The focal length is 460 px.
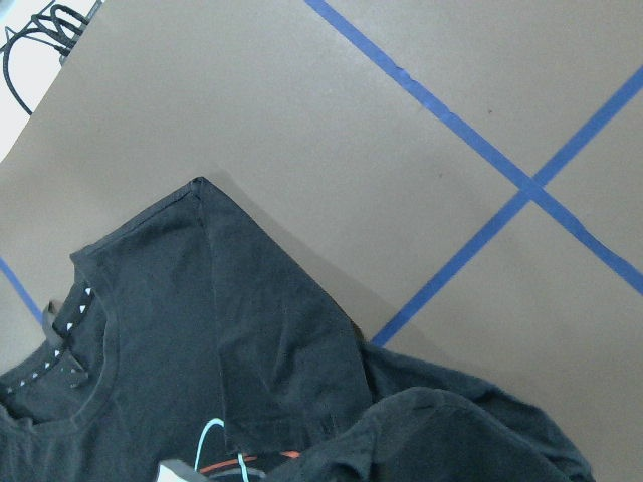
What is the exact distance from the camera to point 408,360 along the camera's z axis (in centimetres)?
34.3

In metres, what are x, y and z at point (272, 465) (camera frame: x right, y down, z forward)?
(-0.041, 0.185, 0.379)

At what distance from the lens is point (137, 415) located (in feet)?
1.408

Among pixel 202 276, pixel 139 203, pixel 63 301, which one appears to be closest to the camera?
pixel 202 276

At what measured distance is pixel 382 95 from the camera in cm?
35.4

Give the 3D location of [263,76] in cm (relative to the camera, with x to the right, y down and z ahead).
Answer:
(-4.9, -13.6, 38.7)

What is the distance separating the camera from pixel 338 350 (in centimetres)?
35.3

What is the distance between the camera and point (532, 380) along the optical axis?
0.318m

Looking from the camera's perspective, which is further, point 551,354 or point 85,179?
point 85,179

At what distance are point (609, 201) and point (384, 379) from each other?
0.647 ft

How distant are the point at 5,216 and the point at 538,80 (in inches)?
20.27

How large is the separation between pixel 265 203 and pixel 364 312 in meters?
0.121

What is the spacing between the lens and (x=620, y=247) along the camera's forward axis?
0.301 m

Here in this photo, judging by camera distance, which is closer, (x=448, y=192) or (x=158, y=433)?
(x=448, y=192)

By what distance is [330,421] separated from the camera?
36.1 cm

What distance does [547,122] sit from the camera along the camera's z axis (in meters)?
0.315

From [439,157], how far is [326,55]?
4.83 inches

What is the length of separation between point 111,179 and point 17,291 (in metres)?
0.166

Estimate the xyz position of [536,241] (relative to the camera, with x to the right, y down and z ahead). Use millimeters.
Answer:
(146, 1, 318)

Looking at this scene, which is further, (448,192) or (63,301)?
(63,301)

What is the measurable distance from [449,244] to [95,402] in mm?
361

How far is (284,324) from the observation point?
0.353 metres

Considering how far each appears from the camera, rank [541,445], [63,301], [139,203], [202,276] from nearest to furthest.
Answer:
[541,445]
[202,276]
[139,203]
[63,301]
